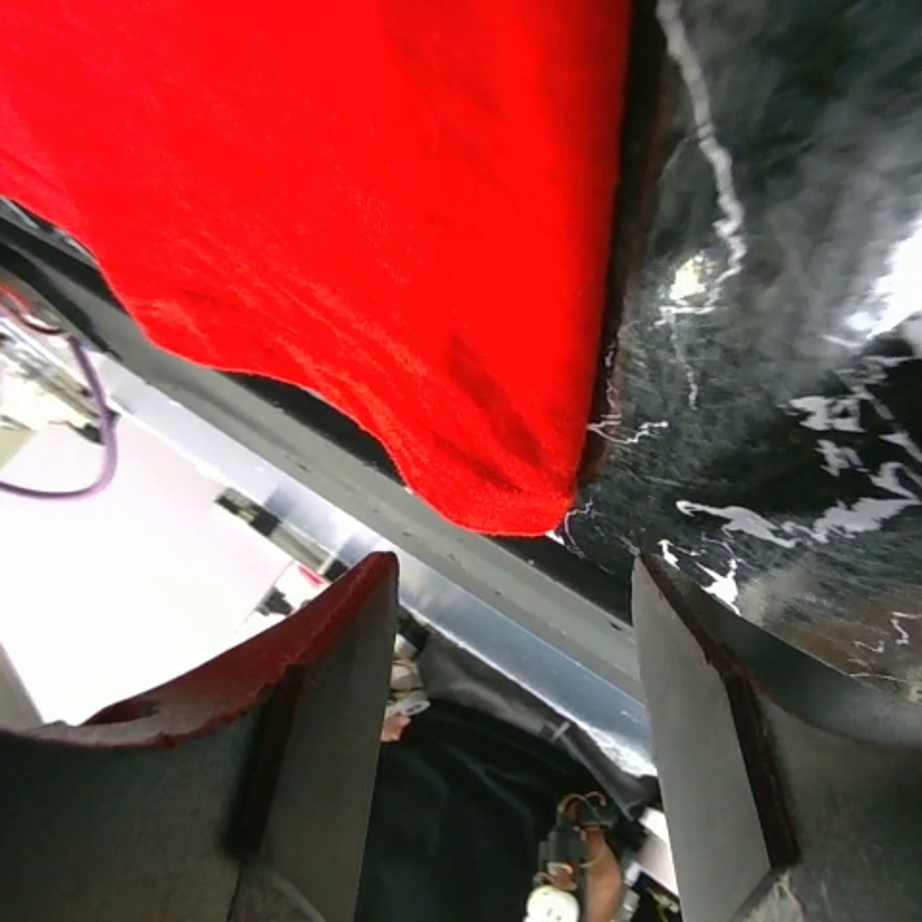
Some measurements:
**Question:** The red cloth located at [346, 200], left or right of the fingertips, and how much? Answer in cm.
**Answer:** Left 2.2 cm

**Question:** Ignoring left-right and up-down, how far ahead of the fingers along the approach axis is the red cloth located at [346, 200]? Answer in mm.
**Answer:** 13 mm

